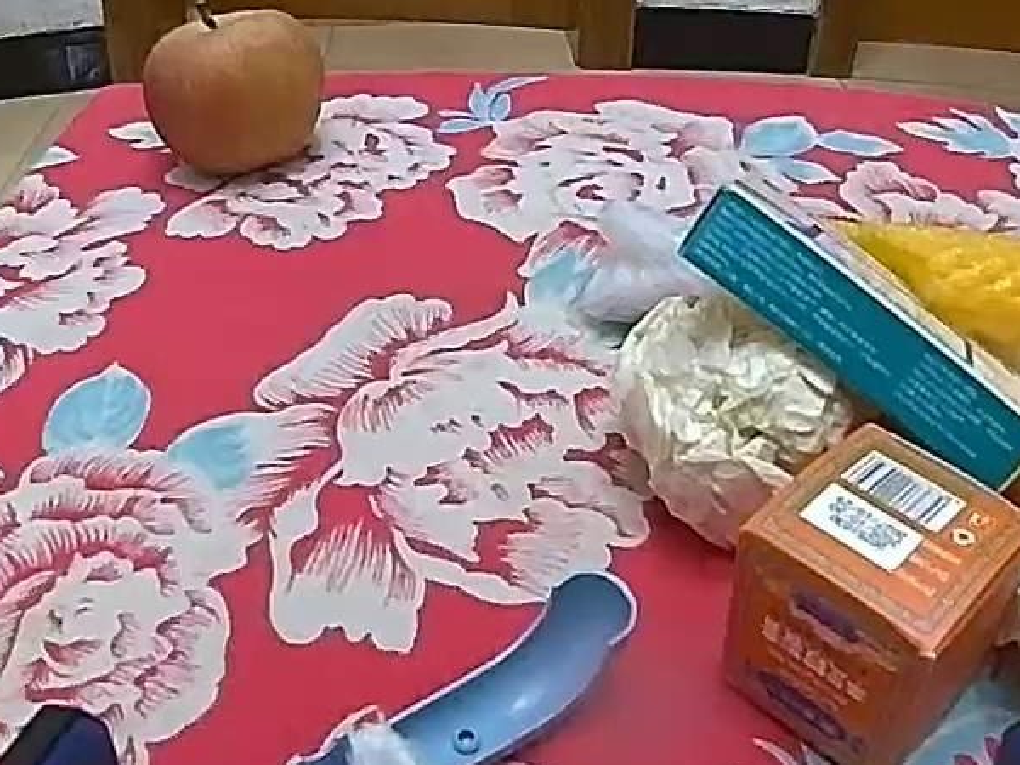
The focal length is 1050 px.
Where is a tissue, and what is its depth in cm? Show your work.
Location: (723, 407)
Edges: (646, 471), (781, 337)
Span in pixels = √((781 − 646)² + (471 − 337)²) = 190 px
True span ≈ 4.3 cm
Depth = focal length × true span ÷ span in pixels = 1050 × 4.3 ÷ 190 = 23.8 cm
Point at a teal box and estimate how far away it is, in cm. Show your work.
Location: (760, 245)
Edges: (834, 373), (902, 287)
Span in pixels = √((902 − 834)² + (373 − 287)²) = 110 px
True span ≈ 2.4 cm
Depth = focal length × true span ÷ span in pixels = 1050 × 2.4 ÷ 110 = 22.9 cm
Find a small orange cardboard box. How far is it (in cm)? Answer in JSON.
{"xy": [883, 568], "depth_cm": 18.0}
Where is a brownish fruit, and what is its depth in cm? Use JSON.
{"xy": [232, 85], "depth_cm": 35.6}
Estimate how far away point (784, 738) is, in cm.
20.9
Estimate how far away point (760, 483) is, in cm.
22.6
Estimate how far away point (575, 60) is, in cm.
190.8
